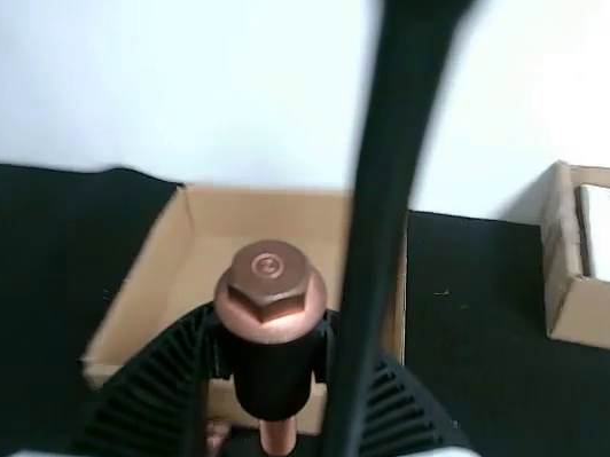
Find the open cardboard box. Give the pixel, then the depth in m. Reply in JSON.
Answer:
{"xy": [196, 262], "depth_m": 0.364}

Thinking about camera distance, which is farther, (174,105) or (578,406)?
(174,105)

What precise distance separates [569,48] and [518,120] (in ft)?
0.161

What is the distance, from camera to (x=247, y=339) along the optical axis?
10.7 cm

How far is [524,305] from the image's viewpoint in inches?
12.79

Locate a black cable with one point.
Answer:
(390,191)

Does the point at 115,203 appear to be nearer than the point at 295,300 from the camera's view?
No

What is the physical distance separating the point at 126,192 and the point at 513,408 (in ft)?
1.033

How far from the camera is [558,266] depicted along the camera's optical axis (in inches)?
12.17

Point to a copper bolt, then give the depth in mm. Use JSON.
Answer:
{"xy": [270, 294], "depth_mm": 101}

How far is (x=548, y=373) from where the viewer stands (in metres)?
0.286

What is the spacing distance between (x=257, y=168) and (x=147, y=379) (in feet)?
1.040

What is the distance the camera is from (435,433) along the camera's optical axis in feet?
0.285

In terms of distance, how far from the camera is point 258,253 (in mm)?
108

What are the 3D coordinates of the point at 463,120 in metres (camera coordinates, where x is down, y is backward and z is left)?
(-0.069, -0.338, -0.101)

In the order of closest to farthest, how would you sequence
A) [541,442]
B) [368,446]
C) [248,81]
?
[368,446] < [541,442] < [248,81]

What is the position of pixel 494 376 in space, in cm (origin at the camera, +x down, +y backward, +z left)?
(8.0, -28.9, -10.3)

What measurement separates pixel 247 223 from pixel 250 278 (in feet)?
0.896

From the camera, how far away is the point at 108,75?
1.226 ft

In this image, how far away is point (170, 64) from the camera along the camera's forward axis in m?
0.358
